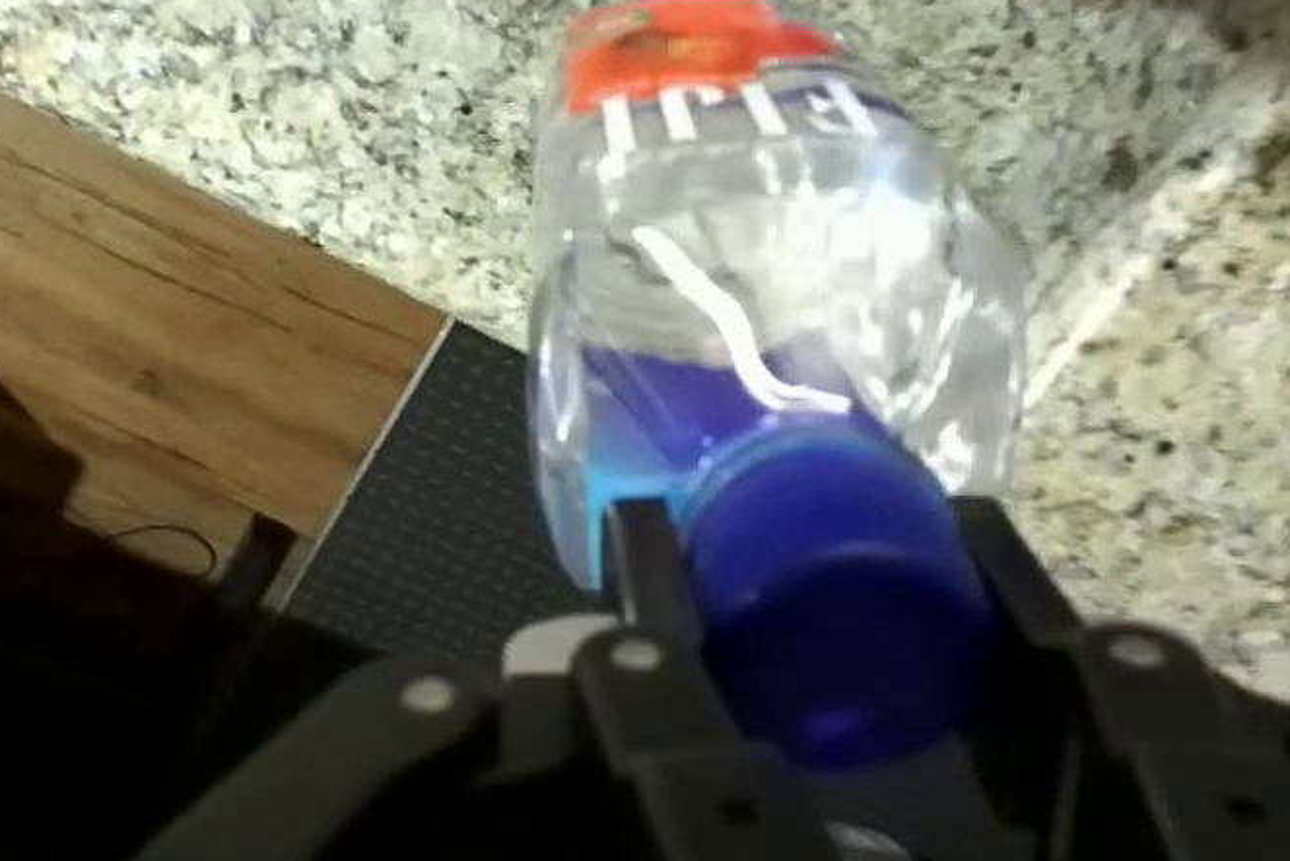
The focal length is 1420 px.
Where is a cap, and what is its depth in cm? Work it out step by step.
Pixel: (846, 601)
Endpoints: (758, 434), (905, 756)
Apparent size = sqrt((905 - 758)^2 + (756 - 434)^2) = 354 px
True size: about 3.8 cm
Depth = focal length * true size / apparent size = 1420 * 3.8 / 354 = 15.2 cm
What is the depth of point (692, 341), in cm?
18.3
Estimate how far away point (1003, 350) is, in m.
0.189
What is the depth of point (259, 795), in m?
0.106
